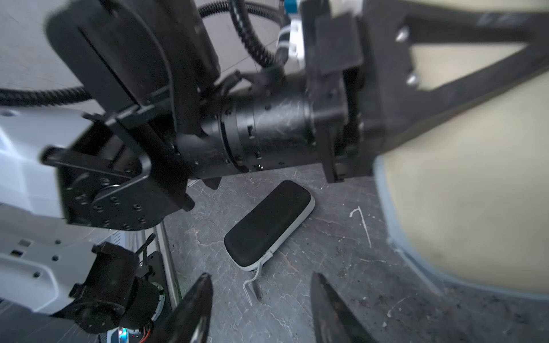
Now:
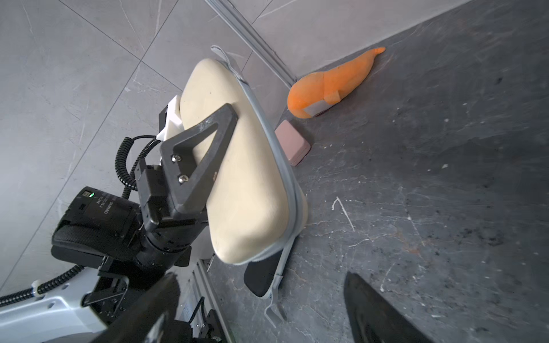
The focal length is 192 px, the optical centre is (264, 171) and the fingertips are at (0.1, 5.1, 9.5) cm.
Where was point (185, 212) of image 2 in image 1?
[389, 135]
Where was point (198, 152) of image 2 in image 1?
[425, 59]
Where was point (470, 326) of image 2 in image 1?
out of view
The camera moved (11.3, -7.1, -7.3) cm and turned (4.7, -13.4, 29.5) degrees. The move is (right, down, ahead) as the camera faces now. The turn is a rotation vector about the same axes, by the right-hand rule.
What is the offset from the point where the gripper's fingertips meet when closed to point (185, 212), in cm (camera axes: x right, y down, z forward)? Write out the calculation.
Same point in image 1: (389, 135)
Lens distortion: small
With the camera's turn undone = (389, 135) rotated by (-4.7, 13.4, -29.5) degrees = (420, 67)
Shift in x = 420 - 185 = 235 px
Pixels from centre = 420 - 264 = 156 px
Depth = (focal length · move right - pixels from centre · move ahead) / shift = (192 · 11.3 - 156 · (-7.3)) / 235 = (2169.6 - (-1138.8)) / 235 = 3308.4 / 235 = 14.1 cm
Right of the camera ≈ -5.8 cm
Down from the camera ≈ 2.8 cm
From the fingertips = (right, down, depth) - fingertips = (-5.8, 2.8, 14.1) - (0.1, 5.1, 9.5) = (-5.9, -2.3, 4.6) cm
Between the fingers? no
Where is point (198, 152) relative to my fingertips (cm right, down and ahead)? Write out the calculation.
Same point in image 1: (425, 59)
Lens distortion: small
With the camera's turn undone = (425, 59) rotated by (-4.7, 13.4, -29.5) degrees = (410, -26)
Shift in x = 410 - 198 = 212 px
Pixels from centre = 410 - 264 = 146 px
Depth = (focal length · move right - pixels from centre · move ahead) / shift = (192 · 11.3 - 146 · (-7.3)) / 212 = (2169.6 - (-1065.8)) / 212 = 3235.4 / 212 = 15.3 cm
Right of the camera = (x - centre x) · depth / focal length = (198 - 264) · 15.3 / 192 = -5.3 cm
Down from the camera = (y - centre y) · depth / focal length = (152 - 171) · 15.3 / 192 = -1.5 cm
From the fingertips = (right, down, depth) - fingertips = (-5.3, -1.5, 15.3) - (0.1, 5.1, 9.5) = (-5.4, -6.6, 5.8) cm
Between the fingers? no
